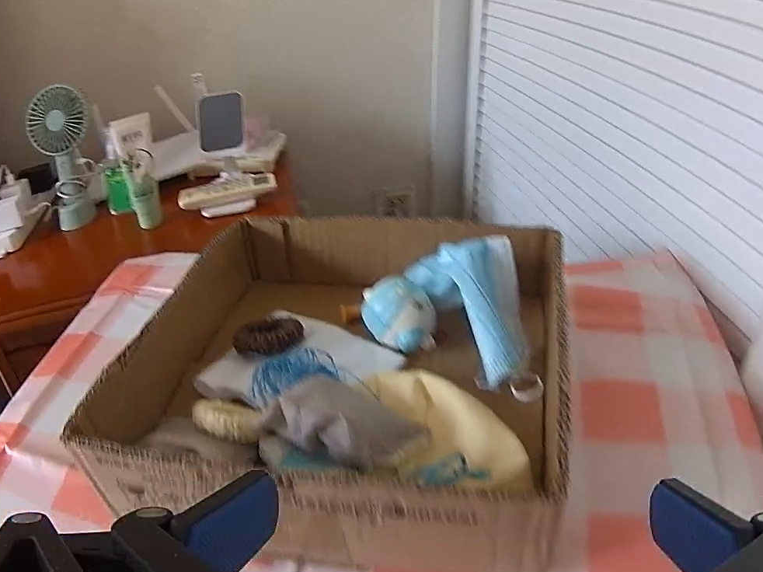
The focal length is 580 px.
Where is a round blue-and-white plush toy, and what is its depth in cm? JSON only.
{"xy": [397, 312], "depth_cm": 37.8}
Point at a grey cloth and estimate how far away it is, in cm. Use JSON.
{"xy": [332, 417], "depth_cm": 30.1}
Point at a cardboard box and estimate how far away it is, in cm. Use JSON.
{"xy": [306, 266], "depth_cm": 46.0}
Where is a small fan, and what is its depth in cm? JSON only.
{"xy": [56, 123], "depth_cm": 61.9}
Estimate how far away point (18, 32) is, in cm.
63.0
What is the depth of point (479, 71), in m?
0.918
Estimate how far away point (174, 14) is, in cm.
74.1
